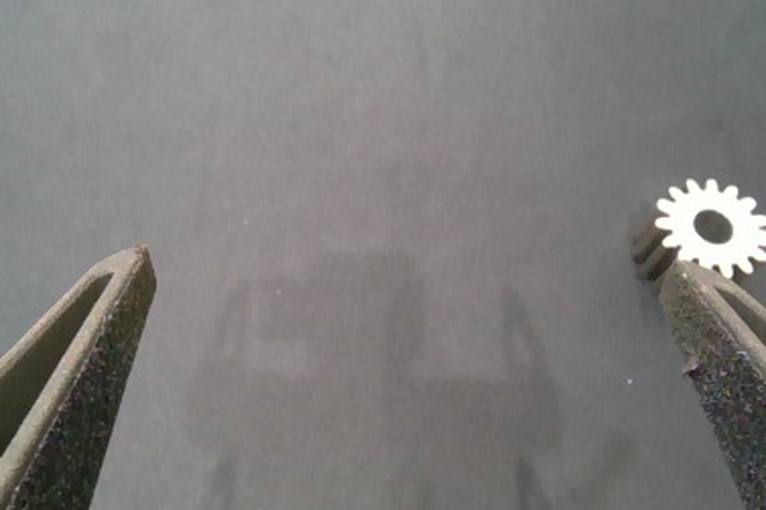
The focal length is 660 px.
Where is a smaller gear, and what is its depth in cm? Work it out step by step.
Position in the image: (708, 232)
Edges: (644, 230), (764, 227)
Apparent size = √((764 − 644)² + (230 − 227)²) = 120 px
Real size ≈ 4.2 cm
Distance = focal length × real size / apparent size = 660 × 4.2 / 120 = 23.1 cm
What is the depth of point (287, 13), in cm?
31.4
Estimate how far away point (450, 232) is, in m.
0.266
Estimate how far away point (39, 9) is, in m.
0.316
